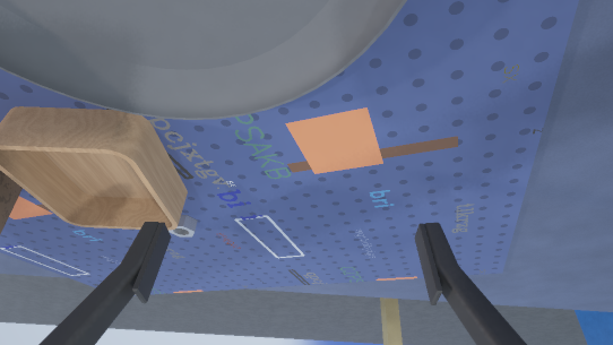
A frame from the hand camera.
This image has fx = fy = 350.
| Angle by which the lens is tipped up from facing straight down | 56° |
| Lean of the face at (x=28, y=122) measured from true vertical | 0° |
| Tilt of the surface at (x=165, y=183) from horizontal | 90° |
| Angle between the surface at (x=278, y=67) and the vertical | 66° |
